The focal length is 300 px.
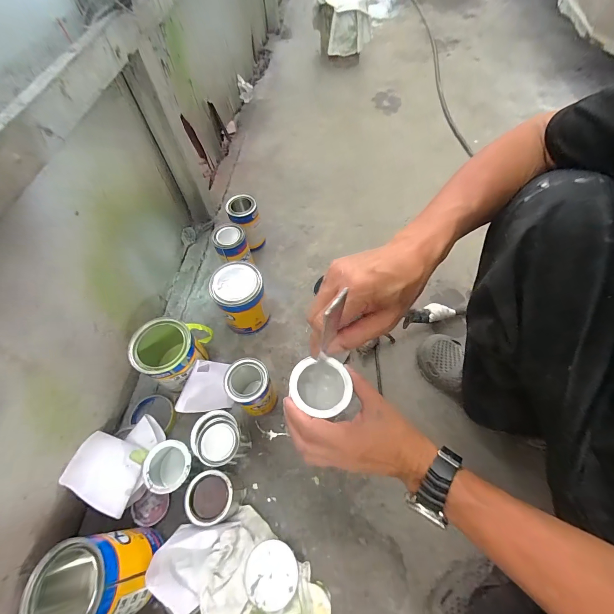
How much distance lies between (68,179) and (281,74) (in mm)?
1131

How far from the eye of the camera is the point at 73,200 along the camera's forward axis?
43.8 cm

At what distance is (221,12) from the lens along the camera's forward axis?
859mm

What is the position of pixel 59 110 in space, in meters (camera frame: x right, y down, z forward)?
(-0.295, -0.234, 0.359)

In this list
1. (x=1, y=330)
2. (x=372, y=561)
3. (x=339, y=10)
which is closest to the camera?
(x=1, y=330)

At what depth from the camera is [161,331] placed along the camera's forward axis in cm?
57.6

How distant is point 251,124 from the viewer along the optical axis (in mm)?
1052

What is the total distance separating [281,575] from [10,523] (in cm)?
36.2

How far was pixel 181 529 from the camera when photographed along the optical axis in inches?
18.99

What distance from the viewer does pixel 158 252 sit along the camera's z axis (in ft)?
2.33

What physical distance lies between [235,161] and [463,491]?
1.00m

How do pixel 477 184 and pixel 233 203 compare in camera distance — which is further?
pixel 233 203

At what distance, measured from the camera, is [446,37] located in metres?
1.37

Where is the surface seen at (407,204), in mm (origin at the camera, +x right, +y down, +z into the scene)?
(289, -297, 870)

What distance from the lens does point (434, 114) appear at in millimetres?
1082

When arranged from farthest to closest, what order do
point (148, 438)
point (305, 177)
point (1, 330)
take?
point (305, 177) → point (148, 438) → point (1, 330)

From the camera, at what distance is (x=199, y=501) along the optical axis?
1.546 feet

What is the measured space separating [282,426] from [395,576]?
286 mm

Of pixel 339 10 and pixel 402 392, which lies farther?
pixel 339 10

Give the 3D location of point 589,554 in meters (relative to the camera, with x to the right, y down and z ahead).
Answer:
(0.211, 0.184, 0.224)

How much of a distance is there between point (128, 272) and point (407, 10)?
1851mm

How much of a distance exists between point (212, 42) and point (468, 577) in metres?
1.34

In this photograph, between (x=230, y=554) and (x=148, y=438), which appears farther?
(x=148, y=438)
